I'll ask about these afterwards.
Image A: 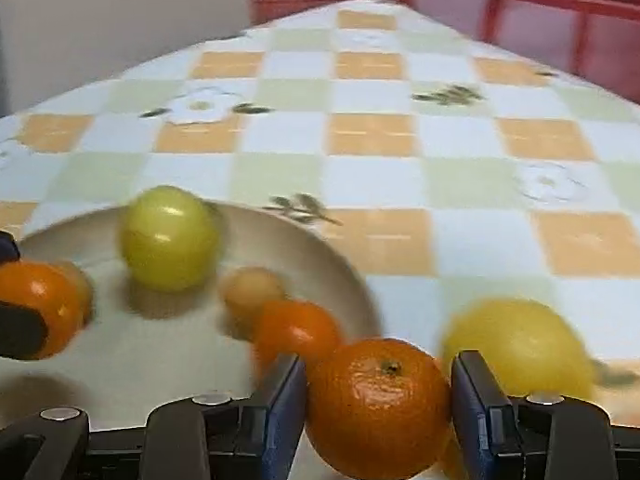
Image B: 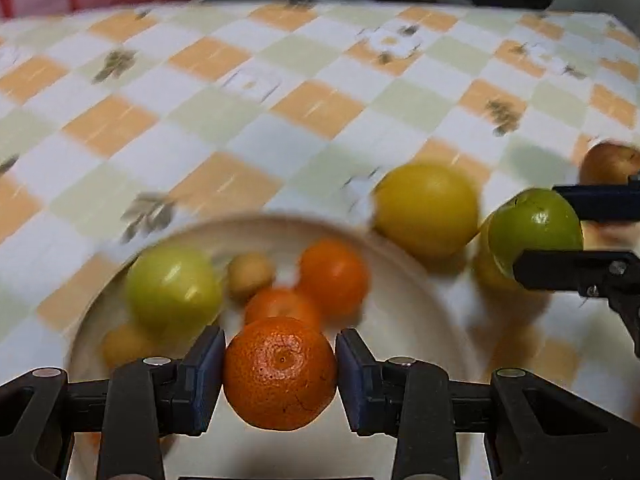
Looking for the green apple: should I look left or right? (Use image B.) Left
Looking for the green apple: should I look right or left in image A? Left
